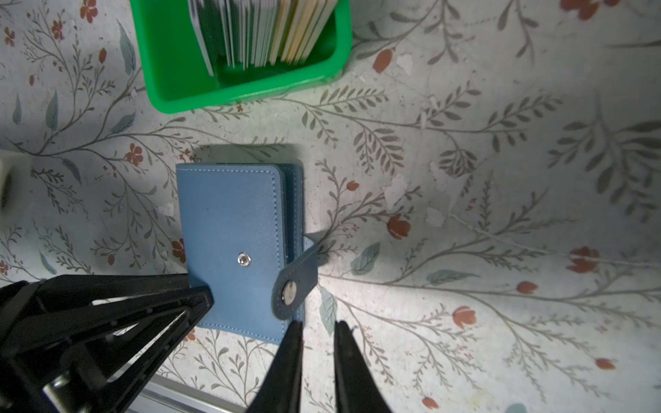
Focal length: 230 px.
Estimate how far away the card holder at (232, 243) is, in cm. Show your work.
True size ≈ 10.3 cm
Opposite edges: (242, 164), (260, 340)
Size in the image = √((260 - 242)² + (340 - 164)²) = 177 px
Distance from the camera = focal length × true size / size in the image = 230 × 10.3 / 177 = 13.4 cm
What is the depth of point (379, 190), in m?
0.127
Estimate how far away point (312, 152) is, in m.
0.134
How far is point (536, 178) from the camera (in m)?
0.107
